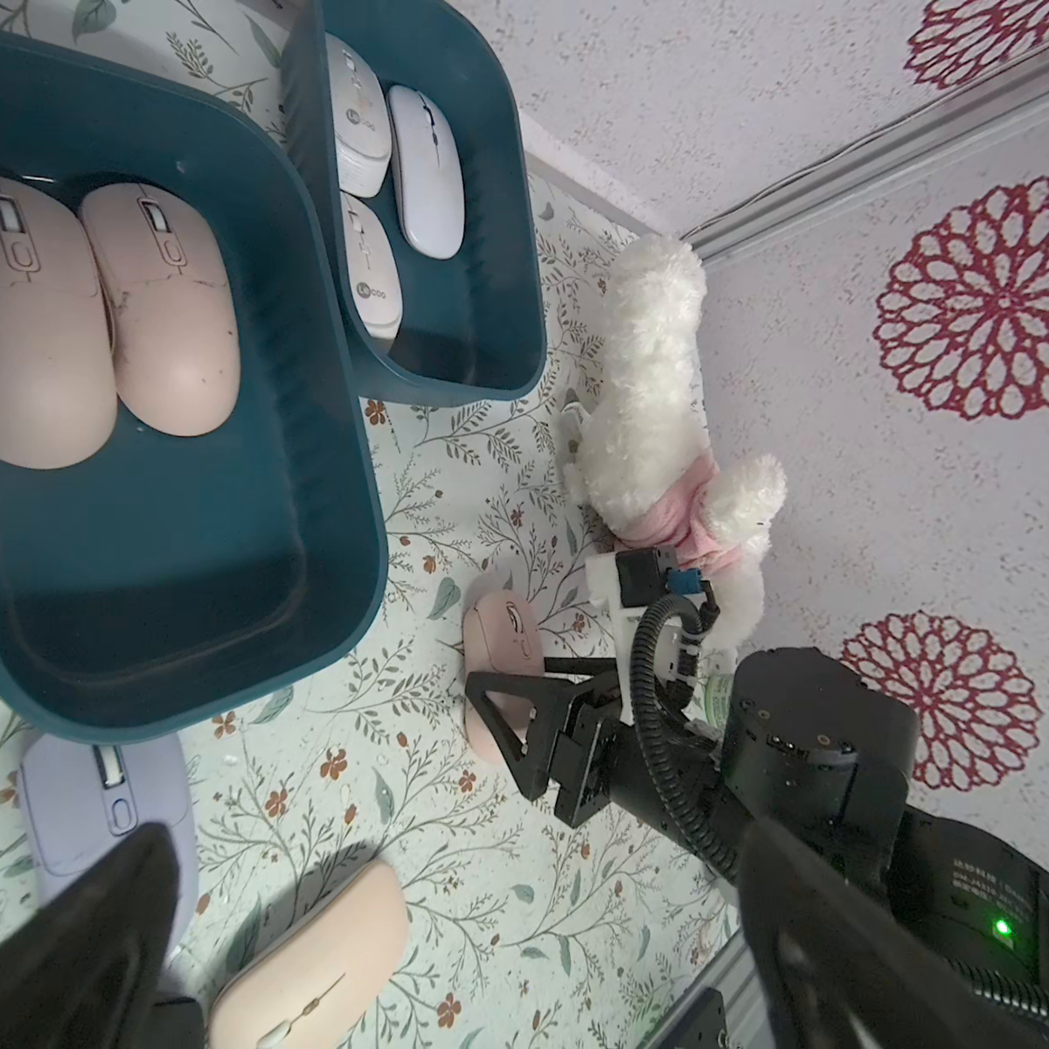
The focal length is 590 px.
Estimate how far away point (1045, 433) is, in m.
0.535
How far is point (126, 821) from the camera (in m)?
0.230
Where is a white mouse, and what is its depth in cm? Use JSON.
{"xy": [428, 162], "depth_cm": 41.3}
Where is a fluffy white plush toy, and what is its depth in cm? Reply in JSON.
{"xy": [643, 471], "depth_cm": 45.0}
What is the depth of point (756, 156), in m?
0.614
